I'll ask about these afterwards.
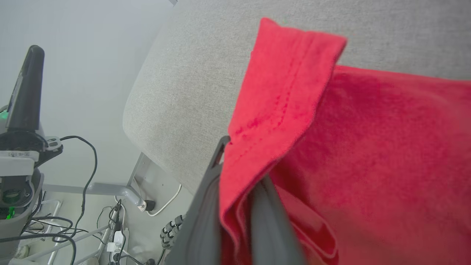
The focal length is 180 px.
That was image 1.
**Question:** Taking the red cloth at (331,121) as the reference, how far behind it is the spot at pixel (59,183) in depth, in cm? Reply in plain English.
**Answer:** The extra depth of the spot at pixel (59,183) over the red cloth at (331,121) is 56.1 cm.

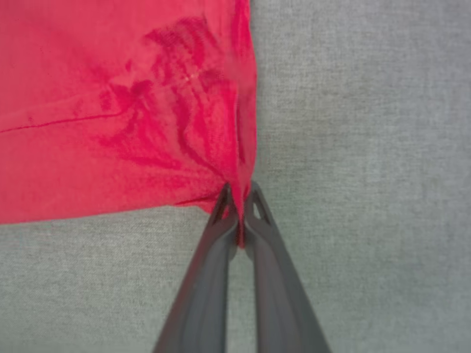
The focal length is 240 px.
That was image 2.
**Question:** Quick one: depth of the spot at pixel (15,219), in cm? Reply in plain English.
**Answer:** The estimated depth of the spot at pixel (15,219) from the camera is 12.9 cm.

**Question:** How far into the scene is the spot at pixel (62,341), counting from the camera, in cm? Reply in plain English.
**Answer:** The range from the camera to the spot at pixel (62,341) is 13.7 cm.

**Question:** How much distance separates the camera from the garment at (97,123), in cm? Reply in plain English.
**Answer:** As far as I can tell, the garment at (97,123) is 12.2 cm from the camera.

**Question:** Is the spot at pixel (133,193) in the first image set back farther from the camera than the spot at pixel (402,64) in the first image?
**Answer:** yes

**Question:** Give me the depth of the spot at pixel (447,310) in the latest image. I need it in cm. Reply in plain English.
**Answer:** Seen from the camera, the spot at pixel (447,310) in the latest image lies at a depth of 12.8 cm.

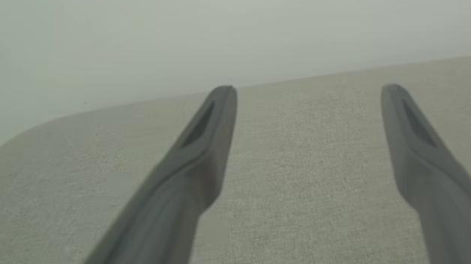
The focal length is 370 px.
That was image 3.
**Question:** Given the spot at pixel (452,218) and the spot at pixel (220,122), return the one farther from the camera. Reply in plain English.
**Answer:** Of the two, the spot at pixel (452,218) and the spot at pixel (220,122), the farther is the spot at pixel (220,122).

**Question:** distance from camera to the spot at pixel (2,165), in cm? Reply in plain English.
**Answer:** In this image, the depth of the spot at pixel (2,165) is roughly 49.1 cm.

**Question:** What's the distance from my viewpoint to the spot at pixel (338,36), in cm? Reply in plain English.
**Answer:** The camera depth at the spot at pixel (338,36) is 64.1 cm.

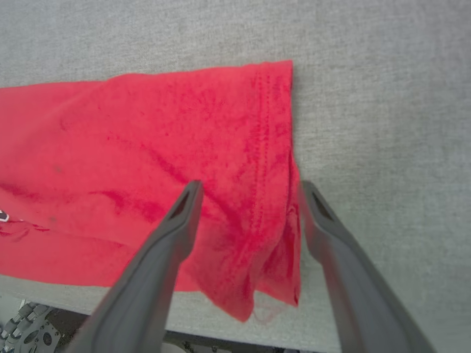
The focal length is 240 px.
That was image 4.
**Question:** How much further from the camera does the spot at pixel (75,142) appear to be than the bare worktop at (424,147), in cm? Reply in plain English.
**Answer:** Relative to the camera, the spot at pixel (75,142) is deeper than the bare worktop at (424,147) by 5.4 cm.

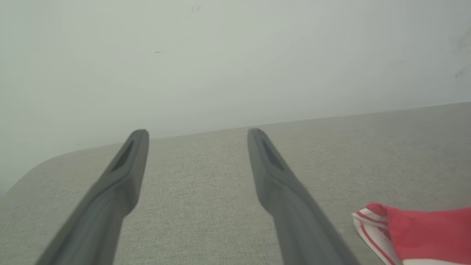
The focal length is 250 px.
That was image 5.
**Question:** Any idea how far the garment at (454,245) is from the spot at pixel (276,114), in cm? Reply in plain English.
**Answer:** A straight line from the garment at (454,245) to the spot at pixel (276,114) would be 51.4 cm long.

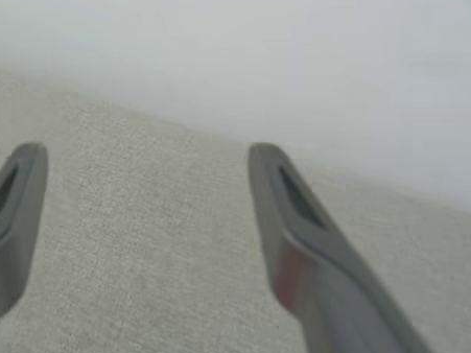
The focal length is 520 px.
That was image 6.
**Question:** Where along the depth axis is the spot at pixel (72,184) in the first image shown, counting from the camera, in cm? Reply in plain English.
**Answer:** Measured from the camera, the spot at pixel (72,184) in the first image shown is 74.2 cm away.

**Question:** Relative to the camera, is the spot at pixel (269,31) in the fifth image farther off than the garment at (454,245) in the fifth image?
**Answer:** yes

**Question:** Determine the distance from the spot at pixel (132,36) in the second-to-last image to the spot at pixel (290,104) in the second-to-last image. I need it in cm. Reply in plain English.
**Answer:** Straight-line distance, the spot at pixel (132,36) in the second-to-last image to the spot at pixel (290,104) in the second-to-last image: 46.1 cm.

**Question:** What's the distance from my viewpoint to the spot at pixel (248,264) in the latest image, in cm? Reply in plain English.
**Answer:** The spot at pixel (248,264) in the latest image is at a depth of 35.0 cm.

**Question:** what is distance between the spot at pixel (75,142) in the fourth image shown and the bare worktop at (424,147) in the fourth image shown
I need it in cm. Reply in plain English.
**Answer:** Straight-line distance, the spot at pixel (75,142) in the fourth image shown to the bare worktop at (424,147) in the fourth image shown: 21.5 cm.

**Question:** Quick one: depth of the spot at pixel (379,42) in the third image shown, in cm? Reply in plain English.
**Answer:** The camera sees the spot at pixel (379,42) in the third image shown at a depth of 64.1 cm.

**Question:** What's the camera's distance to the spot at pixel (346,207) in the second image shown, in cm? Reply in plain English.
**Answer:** The spot at pixel (346,207) in the second image shown lies at roughly 12.3 cm from the camera.

